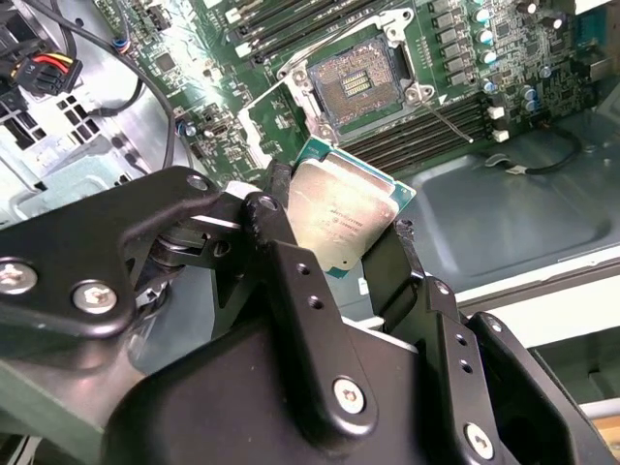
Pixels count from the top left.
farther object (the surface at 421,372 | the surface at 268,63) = the surface at 268,63
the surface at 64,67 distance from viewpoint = 246 mm
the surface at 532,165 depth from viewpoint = 275 mm
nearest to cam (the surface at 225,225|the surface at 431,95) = the surface at 225,225
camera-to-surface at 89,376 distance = 60 mm
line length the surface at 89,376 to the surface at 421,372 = 68 mm
